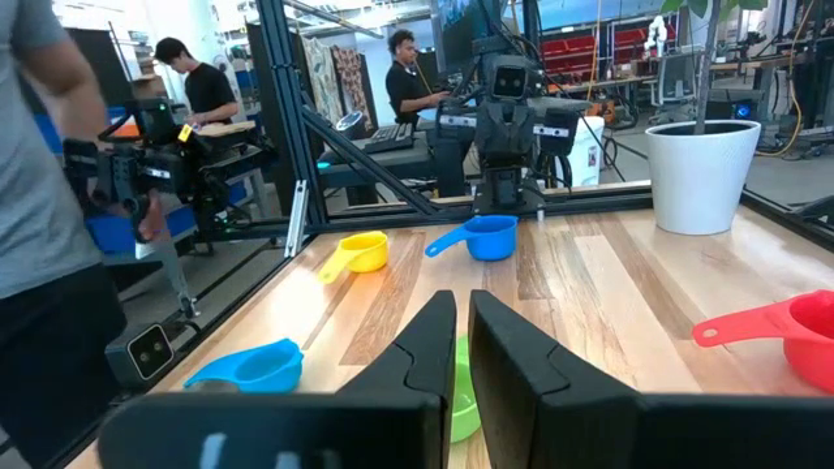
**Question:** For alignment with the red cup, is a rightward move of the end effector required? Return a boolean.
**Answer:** True

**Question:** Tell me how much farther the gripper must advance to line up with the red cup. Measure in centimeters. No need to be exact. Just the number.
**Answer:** 18

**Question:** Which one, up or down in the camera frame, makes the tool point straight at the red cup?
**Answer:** down

